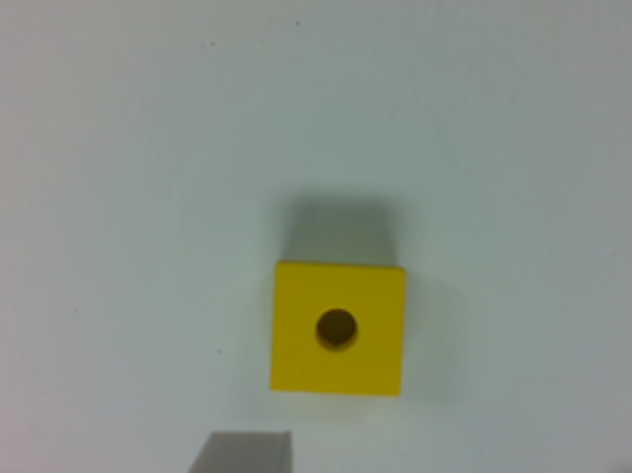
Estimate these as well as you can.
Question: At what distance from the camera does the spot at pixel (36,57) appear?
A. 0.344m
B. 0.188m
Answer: A.

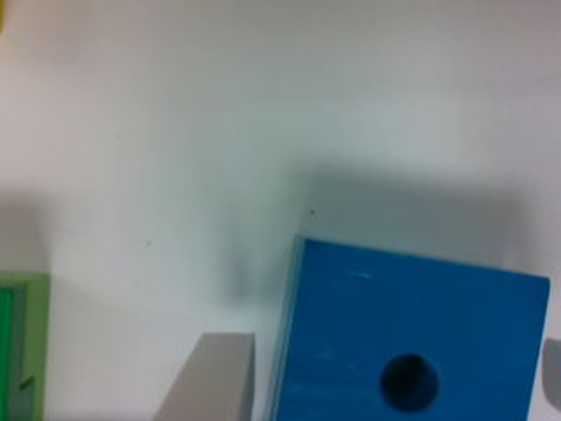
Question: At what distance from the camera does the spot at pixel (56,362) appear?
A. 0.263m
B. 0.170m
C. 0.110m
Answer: B.

